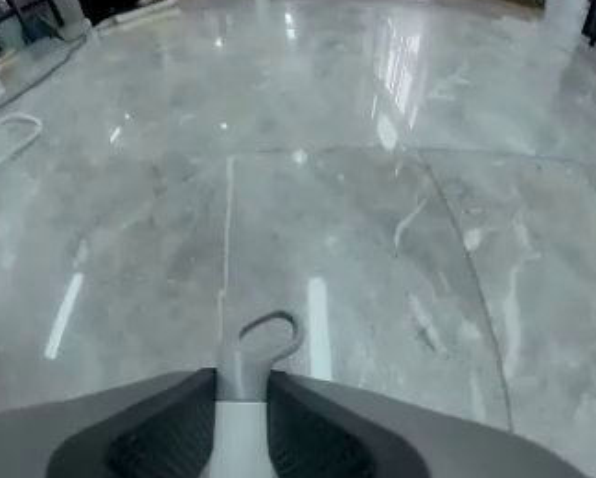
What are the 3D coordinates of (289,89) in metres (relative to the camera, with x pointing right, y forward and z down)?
(-0.007, 0.330, -0.192)

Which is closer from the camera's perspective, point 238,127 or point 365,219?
point 365,219

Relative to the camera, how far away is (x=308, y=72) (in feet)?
1.19

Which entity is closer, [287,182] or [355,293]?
[355,293]

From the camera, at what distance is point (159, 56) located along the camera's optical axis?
18.64 inches

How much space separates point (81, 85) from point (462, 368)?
2.421 feet

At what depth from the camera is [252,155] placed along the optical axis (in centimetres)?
24.9

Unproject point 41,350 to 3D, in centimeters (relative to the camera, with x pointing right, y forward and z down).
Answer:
(-17.5, 13.5, 8.0)

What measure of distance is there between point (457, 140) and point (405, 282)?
0.605ft

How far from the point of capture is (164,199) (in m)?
0.22

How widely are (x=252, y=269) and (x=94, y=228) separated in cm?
14.8

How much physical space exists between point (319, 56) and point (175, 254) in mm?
397

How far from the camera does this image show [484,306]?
16.3cm

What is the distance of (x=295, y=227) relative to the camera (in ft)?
0.65

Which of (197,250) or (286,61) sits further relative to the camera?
(286,61)

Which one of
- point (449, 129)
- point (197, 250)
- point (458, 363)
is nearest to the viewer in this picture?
point (458, 363)

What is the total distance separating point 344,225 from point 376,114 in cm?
16.4

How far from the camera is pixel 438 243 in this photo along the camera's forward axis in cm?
19.1

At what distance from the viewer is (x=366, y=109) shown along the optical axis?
0.976 feet

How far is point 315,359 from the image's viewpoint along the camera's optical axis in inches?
5.76

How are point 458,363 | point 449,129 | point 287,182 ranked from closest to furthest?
point 458,363 < point 287,182 < point 449,129

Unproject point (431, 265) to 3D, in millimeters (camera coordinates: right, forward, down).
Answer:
(89, 180, 18)

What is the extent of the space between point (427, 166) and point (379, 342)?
167 millimetres
